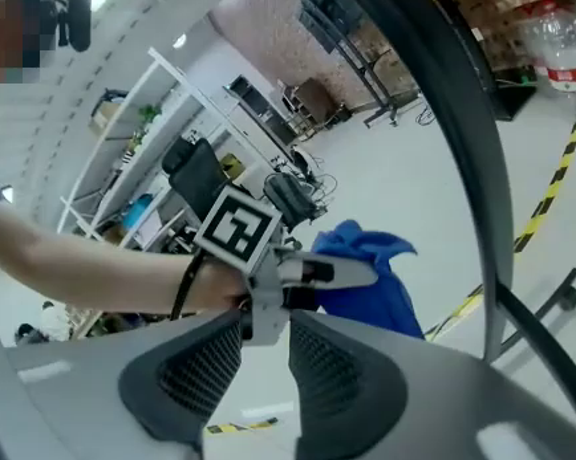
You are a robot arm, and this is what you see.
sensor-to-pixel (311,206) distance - 159cm
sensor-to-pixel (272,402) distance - 65cm
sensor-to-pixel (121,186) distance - 167cm
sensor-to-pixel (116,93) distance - 145cm
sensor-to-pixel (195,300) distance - 20cm
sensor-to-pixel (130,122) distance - 160cm
